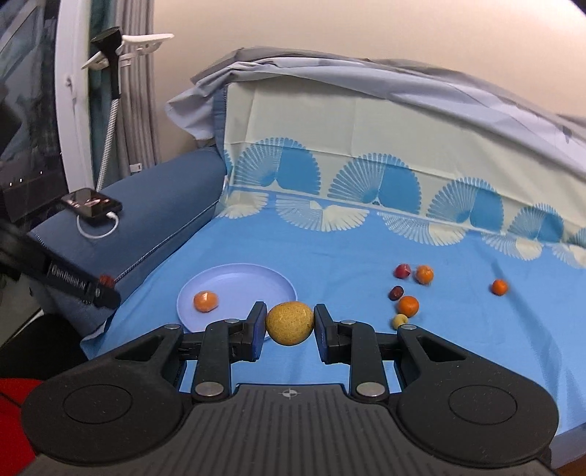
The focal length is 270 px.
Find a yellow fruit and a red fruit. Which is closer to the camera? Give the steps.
Yellow fruit: at (289, 321), depth ≈ 12.2 cm
Red fruit: at (403, 270), depth ≈ 51.4 cm
Compare the depths: 12.2 < 51.4
Closer to the camera: yellow fruit
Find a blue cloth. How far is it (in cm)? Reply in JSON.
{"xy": [310, 260], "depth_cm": 58.0}
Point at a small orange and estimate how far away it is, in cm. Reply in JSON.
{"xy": [407, 306], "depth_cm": 42.1}
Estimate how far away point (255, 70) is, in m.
0.70
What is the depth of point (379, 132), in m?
0.70
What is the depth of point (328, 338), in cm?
9.8
